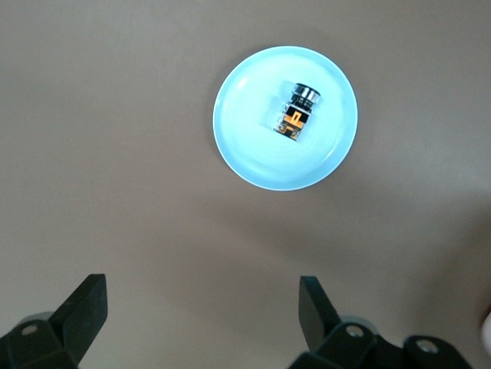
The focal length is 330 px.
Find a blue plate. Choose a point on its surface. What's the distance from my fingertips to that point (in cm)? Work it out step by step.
Where the fingertips would meet: pixel (202, 293), depth ≈ 16.4 cm
Blue plate: pixel (274, 162), depth ≈ 45.0 cm
Forward = object depth - fingertip depth = 45.0 - 16.4 = 28.6 cm
Right of the fingertips ≈ 8.0 cm
Down from the fingertips ≈ -7.2 cm
Straight-line distance = √(forward² + right² + down²) = √(28.6² + 8.0² + (-7.2)²) = 30.6 cm
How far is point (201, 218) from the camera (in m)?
0.476
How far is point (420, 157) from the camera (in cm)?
43.9
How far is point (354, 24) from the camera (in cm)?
40.9
